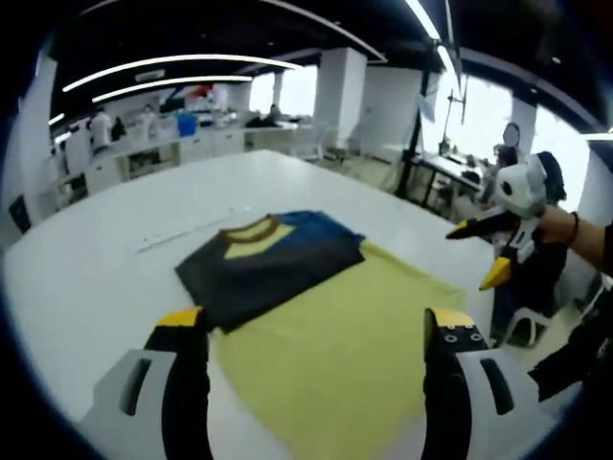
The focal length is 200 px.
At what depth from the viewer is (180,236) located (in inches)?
14.33

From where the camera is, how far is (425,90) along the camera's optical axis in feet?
2.073

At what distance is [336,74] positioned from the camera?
3.468 metres

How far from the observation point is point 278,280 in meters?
0.297

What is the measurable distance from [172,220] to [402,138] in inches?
186.47

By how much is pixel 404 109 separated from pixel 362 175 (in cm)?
210.6

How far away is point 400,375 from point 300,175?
68.2 centimetres

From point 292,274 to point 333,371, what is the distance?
0.162 m

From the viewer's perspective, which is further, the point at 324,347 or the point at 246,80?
the point at 246,80

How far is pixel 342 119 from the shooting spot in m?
3.897

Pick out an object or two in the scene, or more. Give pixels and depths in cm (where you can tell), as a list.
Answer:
- white table (77, 259)
- thin white strip (187, 233): 37.5 cm
- blue sleeve (321, 228): 43.4 cm

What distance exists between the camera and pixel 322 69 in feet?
11.939

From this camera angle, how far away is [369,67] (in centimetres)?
379.7

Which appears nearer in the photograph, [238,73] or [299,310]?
[299,310]

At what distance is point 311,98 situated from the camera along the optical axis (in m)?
4.733

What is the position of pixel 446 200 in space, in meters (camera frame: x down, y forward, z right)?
(-0.263, 1.854, 1.432)

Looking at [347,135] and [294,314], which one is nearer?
[294,314]

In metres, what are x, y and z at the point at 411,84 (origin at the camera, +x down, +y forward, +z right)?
(-3.160, 3.400, 2.194)
